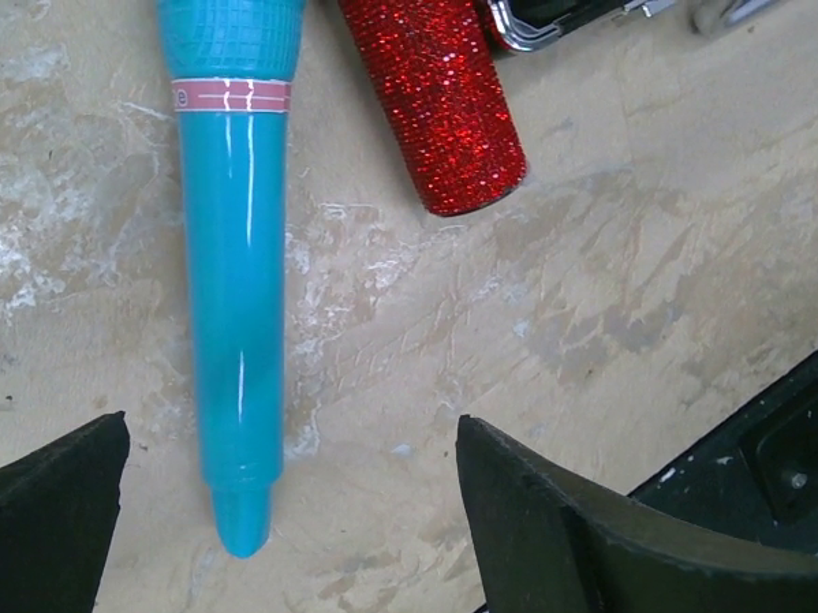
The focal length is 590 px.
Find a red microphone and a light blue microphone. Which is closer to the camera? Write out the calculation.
Red microphone: pixel (421, 41), depth ≈ 18.3 cm
Light blue microphone: pixel (231, 40), depth ≈ 16.2 cm
Comparison: 16.2 < 18.3
Answer: light blue microphone
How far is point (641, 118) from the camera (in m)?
0.250
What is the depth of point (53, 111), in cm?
19.1
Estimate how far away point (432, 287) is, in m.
0.245
